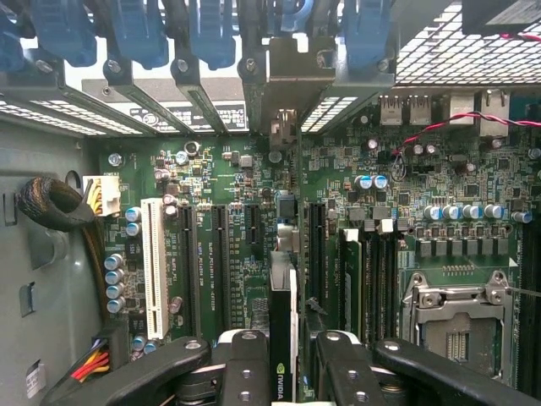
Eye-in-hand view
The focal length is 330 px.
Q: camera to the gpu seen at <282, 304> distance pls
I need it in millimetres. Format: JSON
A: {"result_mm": 129}
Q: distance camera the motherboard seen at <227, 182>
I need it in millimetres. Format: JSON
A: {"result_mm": 211}
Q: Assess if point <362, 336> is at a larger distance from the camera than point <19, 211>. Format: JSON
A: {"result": true}
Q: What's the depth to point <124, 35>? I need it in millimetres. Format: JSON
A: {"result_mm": 85}
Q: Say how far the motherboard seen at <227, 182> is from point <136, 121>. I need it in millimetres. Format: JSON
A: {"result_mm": 66}
